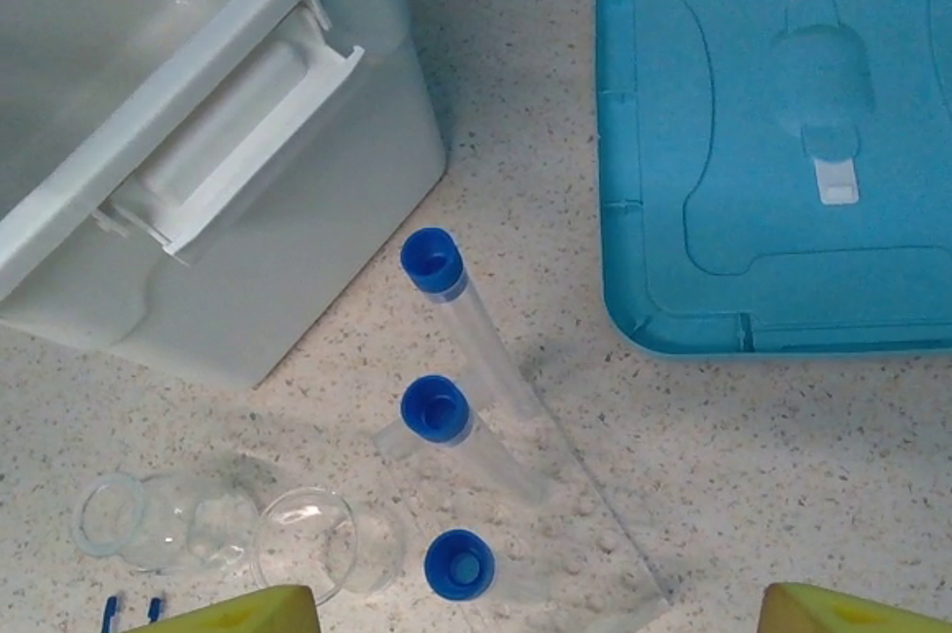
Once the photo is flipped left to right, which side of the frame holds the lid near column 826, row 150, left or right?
left
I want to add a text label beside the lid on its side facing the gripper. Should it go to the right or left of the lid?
left
